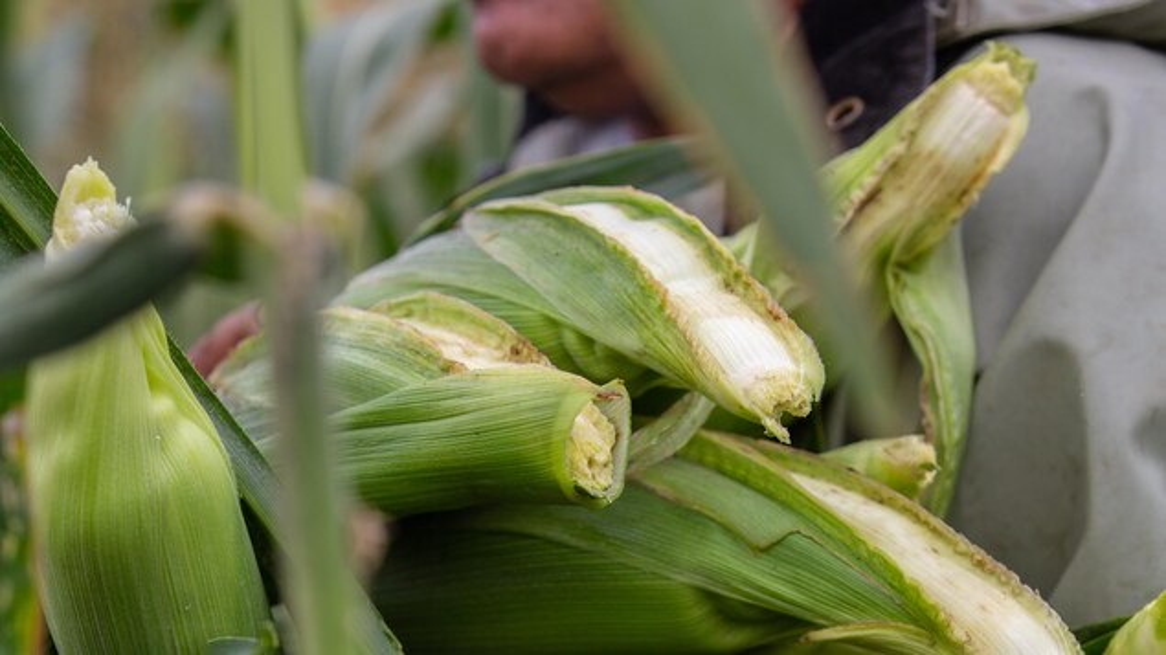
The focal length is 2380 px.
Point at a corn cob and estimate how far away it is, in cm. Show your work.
Position in the image: (623, 296)
Edge pixels: (358, 277), (818, 358)
Size in the image = sqrt((818 - 358)^2 + (358 - 277)^2) = 467 px
Physical size: about 17.0 cm
Depth = focal length * physical size / size in the image = 2380 * 17.0 / 467 = 86.6 cm
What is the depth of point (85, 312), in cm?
53.0
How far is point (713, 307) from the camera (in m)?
0.834
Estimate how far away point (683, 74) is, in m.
0.490
